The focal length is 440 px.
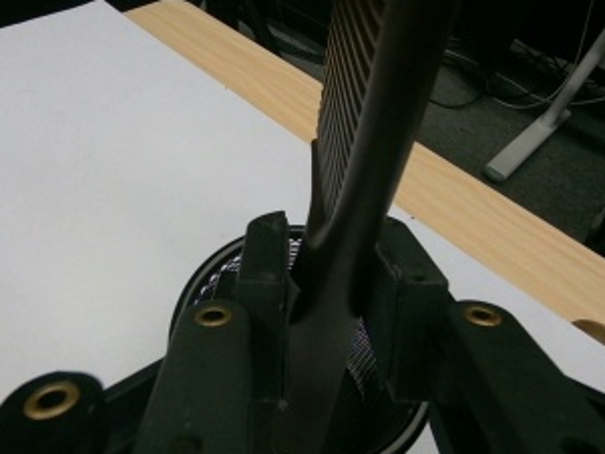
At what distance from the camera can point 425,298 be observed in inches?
2.99

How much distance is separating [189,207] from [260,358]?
23.2 cm

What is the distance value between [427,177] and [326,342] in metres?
0.30

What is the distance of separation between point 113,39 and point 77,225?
0.23m

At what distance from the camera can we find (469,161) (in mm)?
1333

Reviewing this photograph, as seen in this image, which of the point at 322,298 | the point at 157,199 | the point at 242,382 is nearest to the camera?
the point at 242,382

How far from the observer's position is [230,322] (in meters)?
0.07

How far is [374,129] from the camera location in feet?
0.21

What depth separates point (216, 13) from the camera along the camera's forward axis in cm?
137.7

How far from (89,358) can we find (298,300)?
182 millimetres

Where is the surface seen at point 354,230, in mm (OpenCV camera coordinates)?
(9, 1, 78)

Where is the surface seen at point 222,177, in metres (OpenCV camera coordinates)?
(-0.059, -0.036, 0.316)

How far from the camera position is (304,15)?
1.54 metres

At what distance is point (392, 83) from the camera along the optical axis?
0.197 feet

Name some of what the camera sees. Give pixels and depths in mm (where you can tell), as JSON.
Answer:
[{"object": "spatula", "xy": [374, 133], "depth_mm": 65}, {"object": "mesh cup", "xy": [208, 274]}]

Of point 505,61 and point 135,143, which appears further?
point 505,61

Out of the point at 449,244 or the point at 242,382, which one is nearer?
the point at 242,382

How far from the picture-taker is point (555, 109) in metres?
1.39
